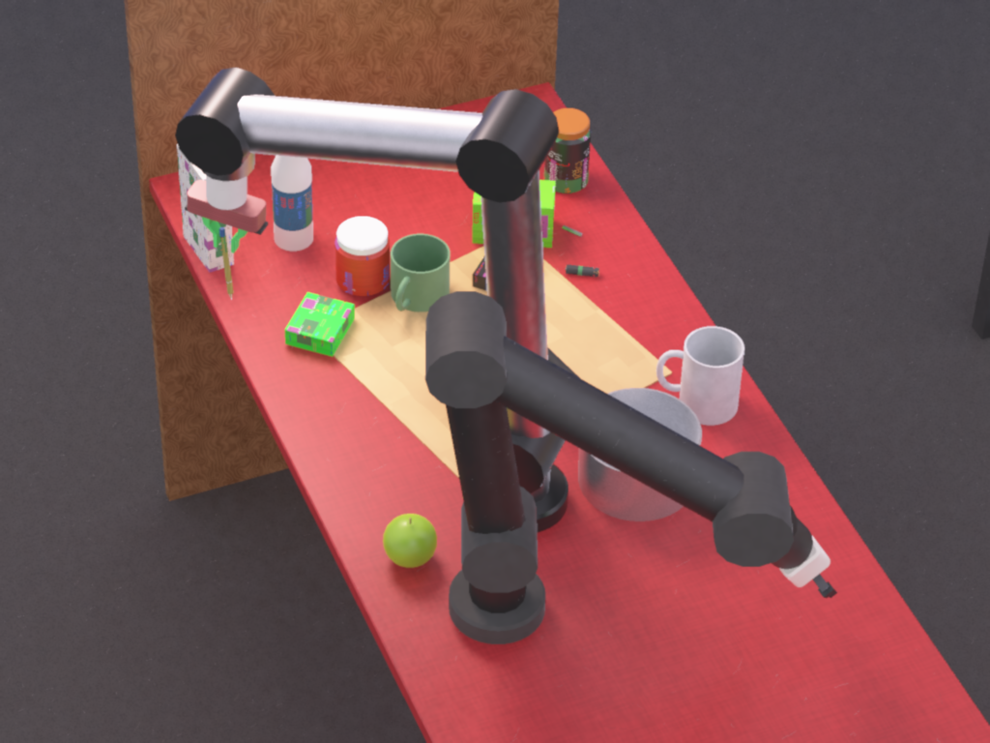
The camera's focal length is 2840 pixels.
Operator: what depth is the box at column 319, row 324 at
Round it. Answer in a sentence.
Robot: The box at column 319, row 324 sits 415 centimetres from the camera.
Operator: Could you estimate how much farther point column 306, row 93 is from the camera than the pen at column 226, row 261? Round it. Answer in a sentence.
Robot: The additional distance from the camera to point column 306, row 93, beyond the pen at column 226, row 261, is 60 centimetres.
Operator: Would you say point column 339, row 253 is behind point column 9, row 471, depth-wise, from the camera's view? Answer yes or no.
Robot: no
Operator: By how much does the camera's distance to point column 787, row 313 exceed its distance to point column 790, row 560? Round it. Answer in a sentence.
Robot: The depth gap between point column 790, row 560 and the farther point column 787, row 313 is 169 centimetres.
